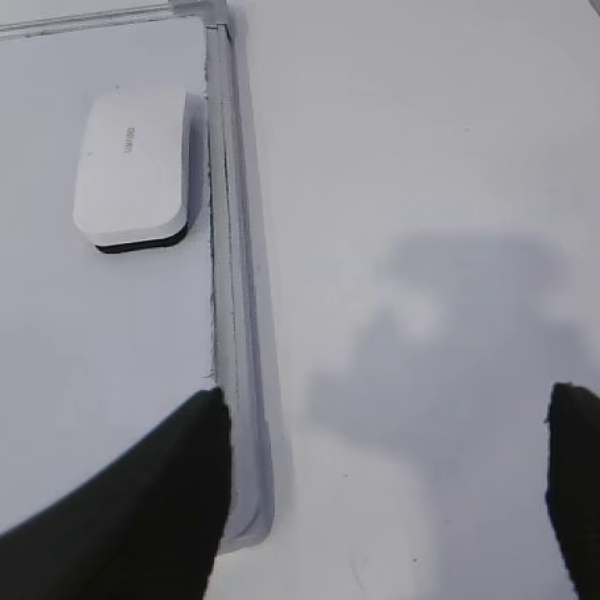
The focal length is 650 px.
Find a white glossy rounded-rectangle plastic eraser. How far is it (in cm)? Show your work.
Position in the image: (130, 204)
Edges: (78, 167), (186, 169)
Size in pixels = √((186 - 78)² + (169 - 167)²) = 108 px
Actual size ≈ 6.6 cm
Distance from the camera = focal length × actual size / size in pixels = 650 × 6.6 / 108 = 39.7 cm
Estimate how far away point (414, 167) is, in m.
0.444
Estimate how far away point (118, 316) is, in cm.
36.6
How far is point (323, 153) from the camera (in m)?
0.454
